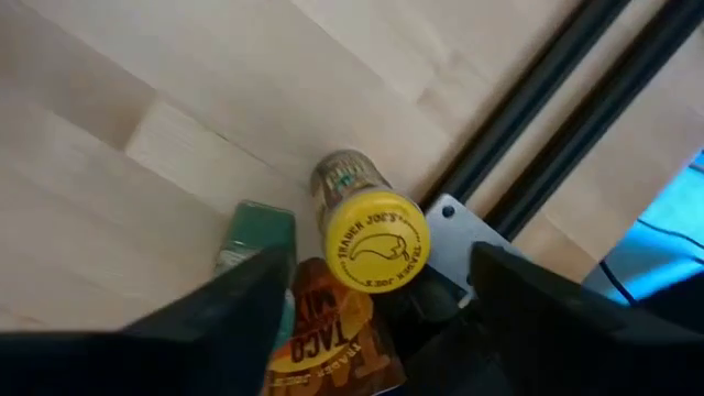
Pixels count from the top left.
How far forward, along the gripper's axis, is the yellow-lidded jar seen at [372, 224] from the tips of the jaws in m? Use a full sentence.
Projected onto the approach axis, the distance from the fingertips to the yellow-lidded jar seen at [372, 224] comes to 0.044 m.

